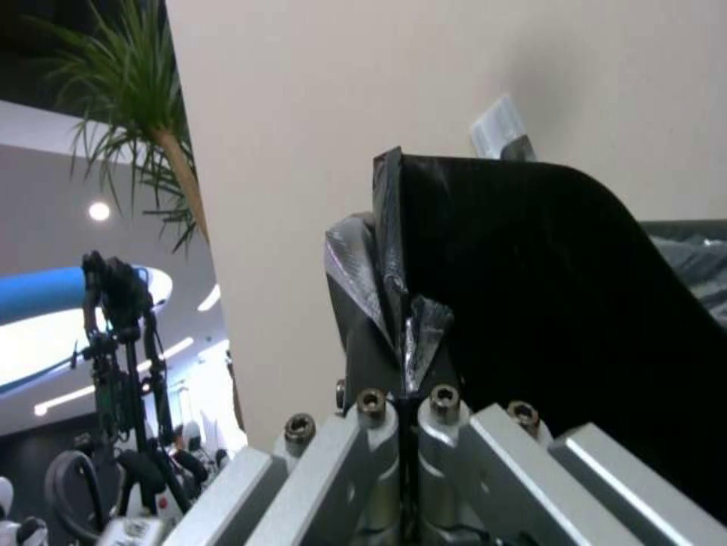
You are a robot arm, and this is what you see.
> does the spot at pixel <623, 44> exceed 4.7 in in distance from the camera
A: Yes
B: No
A: Yes
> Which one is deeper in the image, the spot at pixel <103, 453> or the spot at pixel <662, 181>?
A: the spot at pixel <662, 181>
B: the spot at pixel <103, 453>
B: the spot at pixel <103, 453>
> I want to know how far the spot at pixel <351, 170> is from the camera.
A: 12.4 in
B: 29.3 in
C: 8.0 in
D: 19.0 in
D: 19.0 in
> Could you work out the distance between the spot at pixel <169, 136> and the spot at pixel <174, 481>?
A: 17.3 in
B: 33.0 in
B: 33.0 in
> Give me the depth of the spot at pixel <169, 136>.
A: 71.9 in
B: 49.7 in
B: 49.7 in
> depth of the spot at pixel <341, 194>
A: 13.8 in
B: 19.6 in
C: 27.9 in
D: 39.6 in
B: 19.6 in
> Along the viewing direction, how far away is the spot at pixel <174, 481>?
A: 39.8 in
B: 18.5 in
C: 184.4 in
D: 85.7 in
A: 39.8 in
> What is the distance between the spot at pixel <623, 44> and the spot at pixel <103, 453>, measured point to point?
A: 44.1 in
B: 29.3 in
A: 44.1 in
